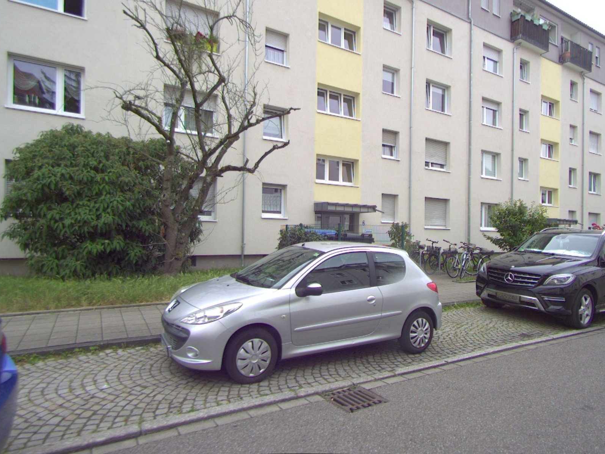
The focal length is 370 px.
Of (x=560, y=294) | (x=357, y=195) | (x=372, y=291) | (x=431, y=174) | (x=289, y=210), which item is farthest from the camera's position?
(x=431, y=174)

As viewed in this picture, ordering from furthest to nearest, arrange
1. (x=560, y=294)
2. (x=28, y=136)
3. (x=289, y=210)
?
(x=289, y=210) > (x=28, y=136) > (x=560, y=294)

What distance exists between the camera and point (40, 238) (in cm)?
815

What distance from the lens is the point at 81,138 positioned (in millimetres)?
8734

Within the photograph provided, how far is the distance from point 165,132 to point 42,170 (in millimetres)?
2575

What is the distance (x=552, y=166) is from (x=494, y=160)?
5744 millimetres

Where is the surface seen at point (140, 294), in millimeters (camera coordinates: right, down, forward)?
(-3059, 1224, 7047)

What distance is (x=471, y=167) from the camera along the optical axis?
64.2 feet

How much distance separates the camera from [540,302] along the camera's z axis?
6736mm

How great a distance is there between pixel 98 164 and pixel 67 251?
194 centimetres

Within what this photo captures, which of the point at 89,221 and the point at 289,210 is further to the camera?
the point at 289,210

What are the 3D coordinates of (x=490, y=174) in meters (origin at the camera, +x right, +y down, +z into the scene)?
(10.57, -2.82, 20.83)

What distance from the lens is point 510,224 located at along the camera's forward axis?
16.4m

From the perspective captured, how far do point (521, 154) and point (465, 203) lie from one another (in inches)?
231

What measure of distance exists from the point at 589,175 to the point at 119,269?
31079mm

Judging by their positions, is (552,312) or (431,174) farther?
(431,174)

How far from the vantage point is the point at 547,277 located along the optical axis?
6.77 m

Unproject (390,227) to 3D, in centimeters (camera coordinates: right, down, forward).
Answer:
(388, 4, 1650)

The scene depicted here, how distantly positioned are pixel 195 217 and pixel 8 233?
4230 millimetres

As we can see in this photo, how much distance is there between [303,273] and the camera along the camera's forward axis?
14.4 ft

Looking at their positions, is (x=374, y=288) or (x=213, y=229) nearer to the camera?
(x=374, y=288)

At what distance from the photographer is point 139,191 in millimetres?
8947

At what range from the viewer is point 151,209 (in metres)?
10.0
